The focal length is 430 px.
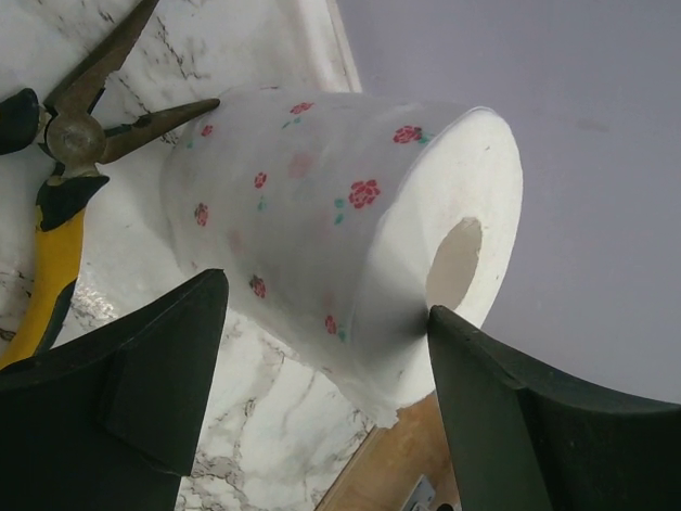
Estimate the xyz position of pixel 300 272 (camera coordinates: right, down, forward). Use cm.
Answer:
(-1.2, 0.5, 12.6)

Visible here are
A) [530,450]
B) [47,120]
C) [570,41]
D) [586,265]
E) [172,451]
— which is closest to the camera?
[530,450]

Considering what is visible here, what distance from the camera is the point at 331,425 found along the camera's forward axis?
35.1cm

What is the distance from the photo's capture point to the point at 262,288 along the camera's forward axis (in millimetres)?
142

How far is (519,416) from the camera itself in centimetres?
7.1

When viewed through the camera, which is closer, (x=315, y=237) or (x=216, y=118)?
(x=315, y=237)

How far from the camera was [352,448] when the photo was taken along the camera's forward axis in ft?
1.289

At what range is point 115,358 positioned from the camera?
0.084 m

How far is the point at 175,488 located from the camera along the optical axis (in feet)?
0.349

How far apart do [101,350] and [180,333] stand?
0.028m

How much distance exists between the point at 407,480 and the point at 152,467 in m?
0.471

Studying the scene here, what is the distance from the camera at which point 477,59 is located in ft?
0.663

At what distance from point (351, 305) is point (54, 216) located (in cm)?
10.7

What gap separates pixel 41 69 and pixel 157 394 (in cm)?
11.7

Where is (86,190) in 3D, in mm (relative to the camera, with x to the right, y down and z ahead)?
(-90, -23, 149)

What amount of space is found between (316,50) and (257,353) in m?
0.174

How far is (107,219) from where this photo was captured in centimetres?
16.9

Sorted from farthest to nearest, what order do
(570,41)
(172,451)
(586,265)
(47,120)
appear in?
(586,265) > (570,41) > (47,120) > (172,451)

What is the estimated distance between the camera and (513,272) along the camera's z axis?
0.293m

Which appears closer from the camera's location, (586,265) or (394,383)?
(394,383)

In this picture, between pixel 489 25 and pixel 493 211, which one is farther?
pixel 489 25

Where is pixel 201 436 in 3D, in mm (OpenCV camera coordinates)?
(-81, 106, 245)

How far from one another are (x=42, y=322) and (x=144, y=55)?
105 mm
